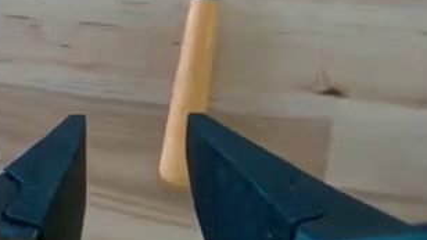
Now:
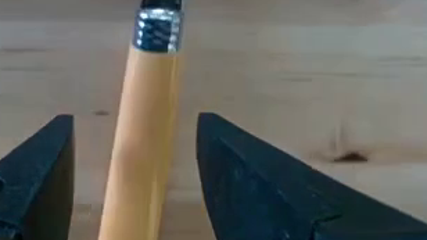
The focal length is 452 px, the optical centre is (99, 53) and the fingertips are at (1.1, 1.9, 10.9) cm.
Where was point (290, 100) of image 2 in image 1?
[284, 46]
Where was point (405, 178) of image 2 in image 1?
[376, 113]
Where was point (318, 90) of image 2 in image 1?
[301, 41]
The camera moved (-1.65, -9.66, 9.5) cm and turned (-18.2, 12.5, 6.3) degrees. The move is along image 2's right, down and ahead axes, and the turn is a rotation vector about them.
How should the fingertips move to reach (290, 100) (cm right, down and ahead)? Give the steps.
In image 1: (284, 46)
Lens distortion: small
With the camera's turn undone = (284, 46) rotated by (18.2, -12.5, -6.3) degrees = (174, -114)
Disparity in y = -114 - 100 = -214 px
Pixels from centre = -114 - 53 = -167 px
Depth = (focal length · move down - pixels from centre · move ahead) / disparity = (452 · (-9.66) - (-167) · 9.5) / (-214) = (-4366.32 - (-1586.5)) / (-214) = -2779.82 / (-214) = 13.0 cm
Right of the camera = (x - centre x) · depth / focal length = (290 - 99) · 13.0 / 452 = 5.5 cm
Down from the camera = (y - centre y) · depth / focal length = (100 - 53) · 13.0 / 452 = 1.4 cm
Offset = (right, down, depth) - fingertips = (5.5, 1.4, 13.0) - (1.1, 1.9, 10.9) = (4.4, -0.5, 2.1) cm
Would closing now pinch that exact spot? no
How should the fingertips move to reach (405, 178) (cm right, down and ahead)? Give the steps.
In image 1: (376, 113)
Lens distortion: small
With the camera's turn undone = (376, 113) rotated by (18.2, -12.5, -6.3) degrees = (255, -54)
Disparity in y = -54 - 178 = -232 px
Pixels from centre = -54 - 53 = -107 px
Depth = (focal length · move down - pixels from centre · move ahead) / disparity = (452 · (-9.66) - (-107) · 9.5) / (-232) = (-4366.32 - (-1016.5)) / (-232) = -3349.82 / (-232) = 14.4 cm
Right of the camera ≈ 9.9 cm
Down from the camera ≈ 4.0 cm
Offset = (right, down, depth) - fingertips = (9.9, 4.0, 14.4) - (1.1, 1.9, 10.9) = (8.8, 2.1, 3.5) cm
Would closing now pinch that exact spot? no
